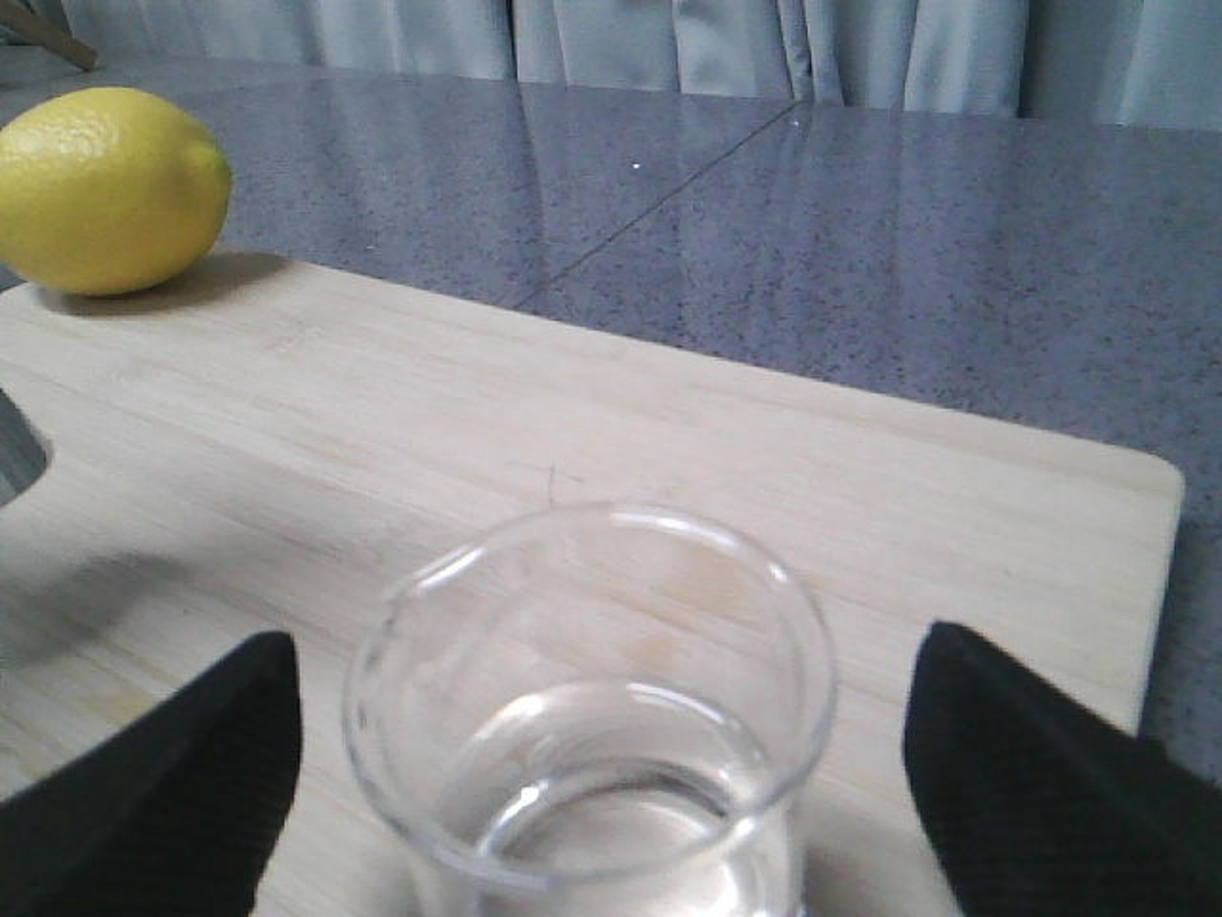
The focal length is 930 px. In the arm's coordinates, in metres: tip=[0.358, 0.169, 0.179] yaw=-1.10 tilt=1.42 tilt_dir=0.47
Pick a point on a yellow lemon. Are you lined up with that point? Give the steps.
Yellow lemon: pixel (117, 180)
Going straight down, the gripper lands at: (641, 860)
Error right in the image ≈ -0.149 m
Error up in the image ≈ 0.210 m
Image right, in the arm's axes = (cos(yaw), sin(yaw)) = (cos(-1.10), sin(-1.10)) = (0.454, -0.891)
Image up, in the arm's axes = (-sin(yaw), cos(yaw)) = (0.891, 0.454)
Move = error right × image right + error up × image up = -0.149 × (0.454, -0.891) + 0.210 × (0.891, 0.454) = (0.119, 0.228) m
Goal = tip + move = (0.358, 0.169) + (0.119, 0.228) = (0.477, 0.397) m
Length of the move = √(0.119² + 0.228²) = 0.257 m
Lined up (within 0.02 m)? 0.257 ≥ 0.02, so no
